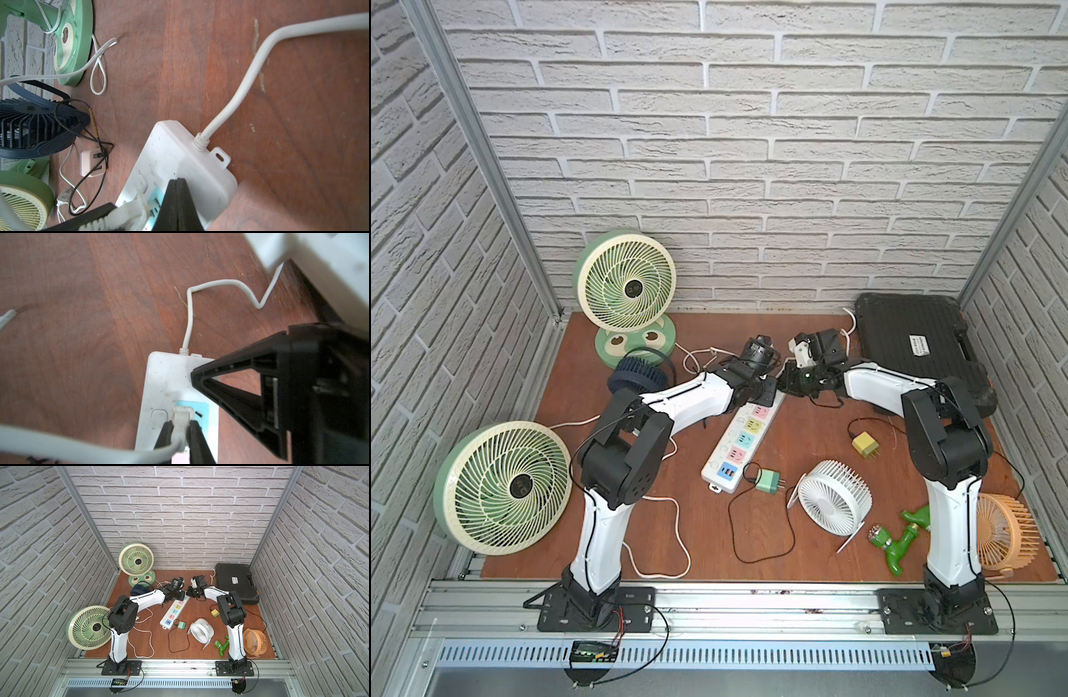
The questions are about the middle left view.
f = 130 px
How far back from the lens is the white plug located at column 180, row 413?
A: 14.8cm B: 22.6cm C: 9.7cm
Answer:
C
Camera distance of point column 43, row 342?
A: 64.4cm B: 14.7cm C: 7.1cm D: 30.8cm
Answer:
B
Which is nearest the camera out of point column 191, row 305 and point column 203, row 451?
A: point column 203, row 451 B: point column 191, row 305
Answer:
A
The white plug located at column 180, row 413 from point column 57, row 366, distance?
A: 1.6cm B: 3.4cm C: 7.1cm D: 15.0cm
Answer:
D
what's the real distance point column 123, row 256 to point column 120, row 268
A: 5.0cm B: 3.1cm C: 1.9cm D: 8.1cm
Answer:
C
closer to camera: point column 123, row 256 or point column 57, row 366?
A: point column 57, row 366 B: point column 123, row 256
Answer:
A
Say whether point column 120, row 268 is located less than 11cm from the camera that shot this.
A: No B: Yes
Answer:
A
